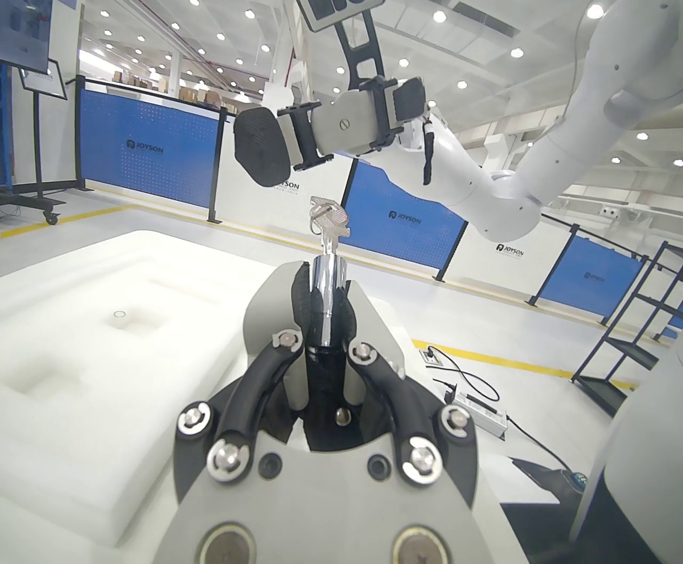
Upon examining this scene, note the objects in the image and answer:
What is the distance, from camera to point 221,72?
17.031ft

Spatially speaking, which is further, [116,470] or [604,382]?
[604,382]

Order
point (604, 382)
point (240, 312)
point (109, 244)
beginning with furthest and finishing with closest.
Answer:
point (604, 382) → point (109, 244) → point (240, 312)

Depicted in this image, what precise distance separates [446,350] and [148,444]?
194.0 cm

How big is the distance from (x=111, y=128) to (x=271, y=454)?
3.856 m

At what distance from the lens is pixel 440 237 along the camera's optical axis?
318.4 centimetres

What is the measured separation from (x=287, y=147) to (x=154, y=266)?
28.0cm

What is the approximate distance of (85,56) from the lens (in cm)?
305.6

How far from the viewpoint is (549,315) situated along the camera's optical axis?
3.208 metres

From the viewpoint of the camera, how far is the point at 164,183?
2.848 meters

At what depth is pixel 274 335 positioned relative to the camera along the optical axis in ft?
0.304

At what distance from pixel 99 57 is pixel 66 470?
568.8 centimetres

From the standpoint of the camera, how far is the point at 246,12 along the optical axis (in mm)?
3865

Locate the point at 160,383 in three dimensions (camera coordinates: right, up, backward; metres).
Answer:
(-0.134, -0.078, -0.201)

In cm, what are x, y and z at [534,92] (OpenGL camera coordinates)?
(386.4, 361.5, -439.1)

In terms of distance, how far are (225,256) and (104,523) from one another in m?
0.484

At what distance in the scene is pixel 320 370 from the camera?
11.3 cm

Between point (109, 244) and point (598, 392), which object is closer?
point (109, 244)

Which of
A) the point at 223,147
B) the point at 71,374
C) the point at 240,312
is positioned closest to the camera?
the point at 71,374

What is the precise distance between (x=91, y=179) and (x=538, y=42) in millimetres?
6518

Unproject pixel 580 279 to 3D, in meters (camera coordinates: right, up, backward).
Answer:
(3.562, 0.104, -3.394)

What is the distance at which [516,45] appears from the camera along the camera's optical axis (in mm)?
3683

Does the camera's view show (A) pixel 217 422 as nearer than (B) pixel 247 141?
Yes
